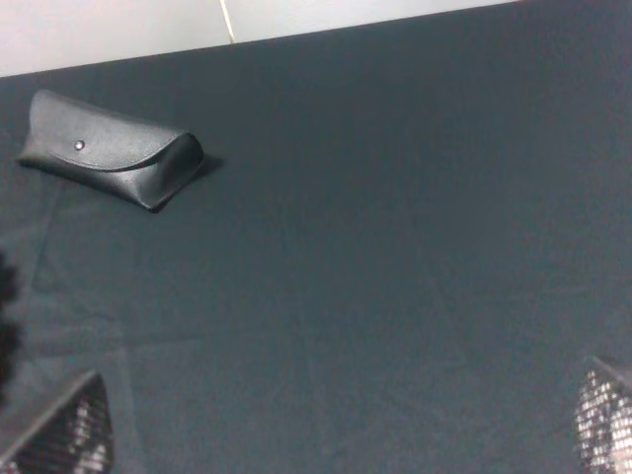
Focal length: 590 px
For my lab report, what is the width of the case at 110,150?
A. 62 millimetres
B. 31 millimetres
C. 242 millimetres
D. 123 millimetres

A.

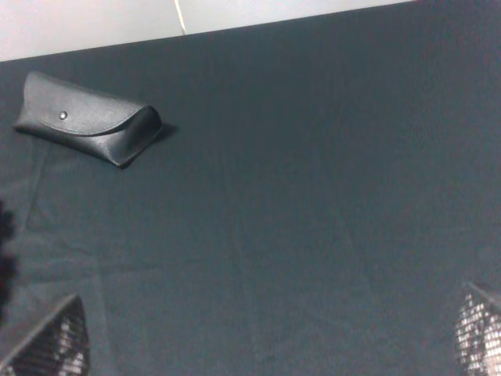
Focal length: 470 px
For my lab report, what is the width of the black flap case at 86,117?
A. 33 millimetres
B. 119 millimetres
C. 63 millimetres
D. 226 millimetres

C.

